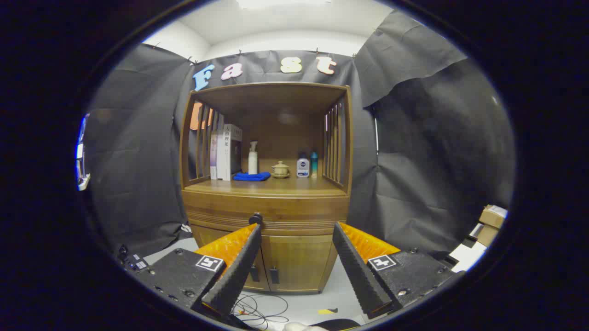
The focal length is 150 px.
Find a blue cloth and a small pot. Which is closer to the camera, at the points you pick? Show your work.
Blue cloth: at (260, 177), depth ≈ 61.6 cm
Small pot: at (279, 168), depth ≈ 68.0 cm
Comparison: 61.6 < 68.0
Closer: blue cloth
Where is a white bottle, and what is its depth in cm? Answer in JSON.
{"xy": [252, 156], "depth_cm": 70.1}
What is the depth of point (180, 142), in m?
0.373
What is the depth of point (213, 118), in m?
0.567
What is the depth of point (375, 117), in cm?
100.1
